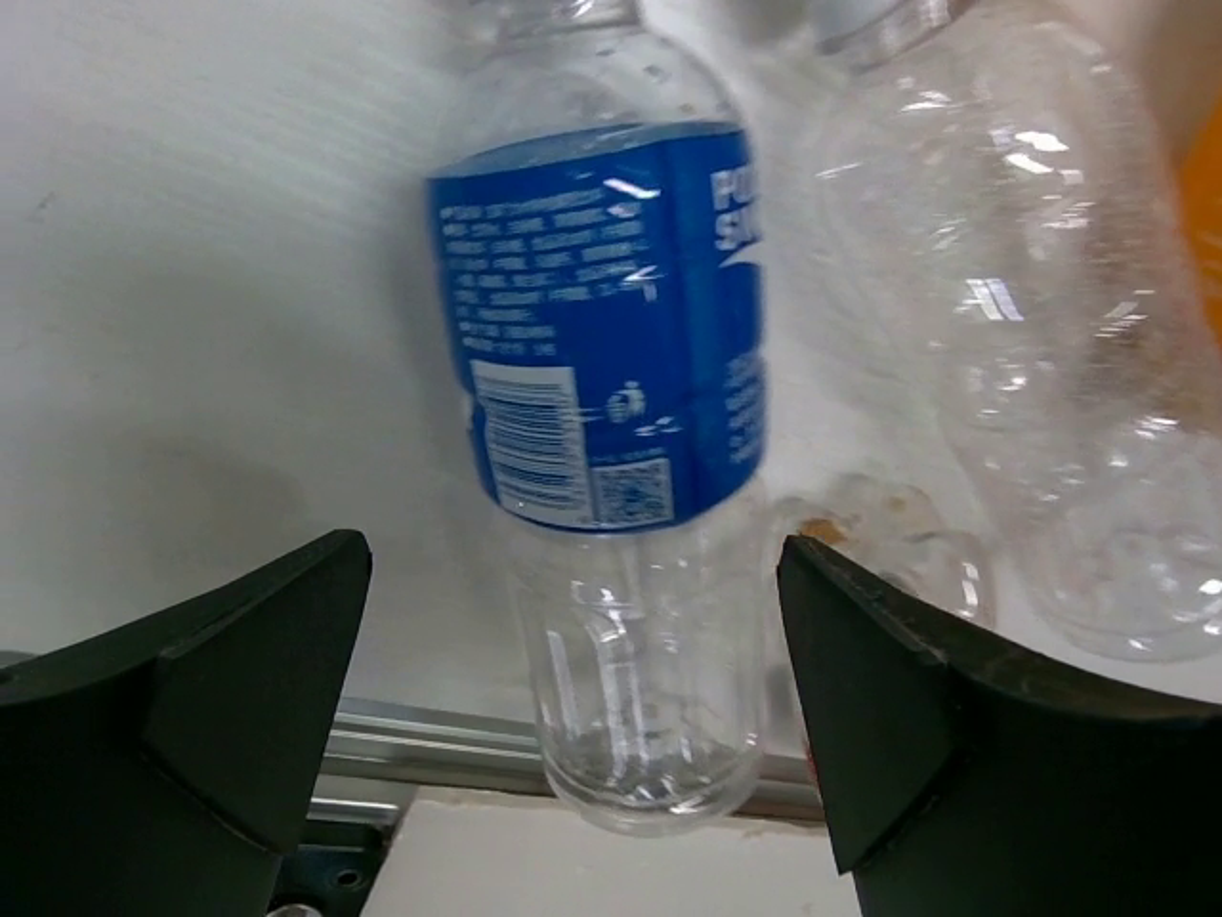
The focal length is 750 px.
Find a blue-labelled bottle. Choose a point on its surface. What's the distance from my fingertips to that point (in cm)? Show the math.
Where the fingertips would meet: at (569, 550), depth ≈ 14.9 cm
Blue-labelled bottle: at (592, 201), depth ≈ 11.5 cm
Ahead = object depth - fingertip depth = 11.5 - 14.9 = -3.4 cm
Right of the fingertips ≈ 0.5 cm
Down from the fingertips ≈ -5.7 cm
Straight-line distance = √(ahead² + right² + down²) = √((-3.4)² + 0.5² + (-5.7)²) = 6.7 cm
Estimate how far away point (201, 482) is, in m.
0.182
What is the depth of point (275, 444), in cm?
18.2
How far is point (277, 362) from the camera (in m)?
0.172
